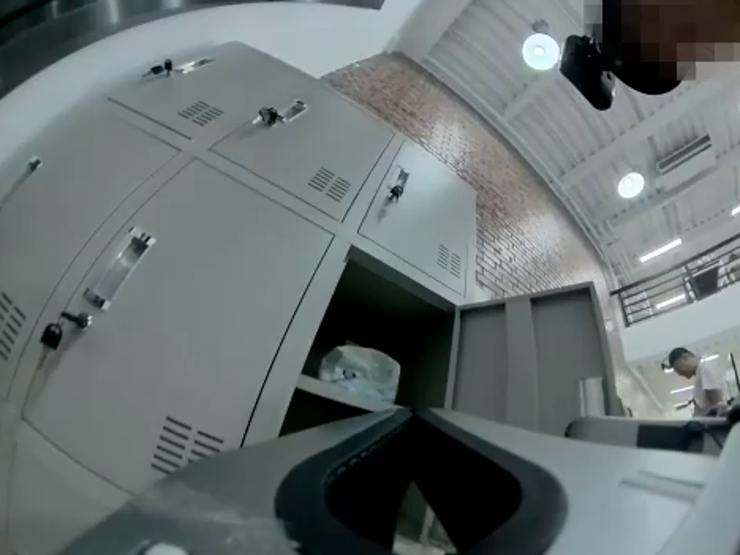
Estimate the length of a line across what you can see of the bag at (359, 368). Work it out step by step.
Actual span ≈ 13.5 cm
Opposite edges: (322, 356), (397, 381)
Apparent span = √((397 - 322)² + (381 - 356)²) = 79 px
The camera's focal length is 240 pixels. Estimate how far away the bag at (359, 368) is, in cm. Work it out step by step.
Depth = focal length · actual span / apparent span = 240 · 13.5 / 79 = 41.0 cm
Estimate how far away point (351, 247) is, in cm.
38.5
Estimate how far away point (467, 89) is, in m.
2.822
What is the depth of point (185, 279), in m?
0.227
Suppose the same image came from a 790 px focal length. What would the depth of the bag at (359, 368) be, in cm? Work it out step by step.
Depth = focal length · actual span / apparent span = 790 · 13.5 / 79 = 135.0 cm
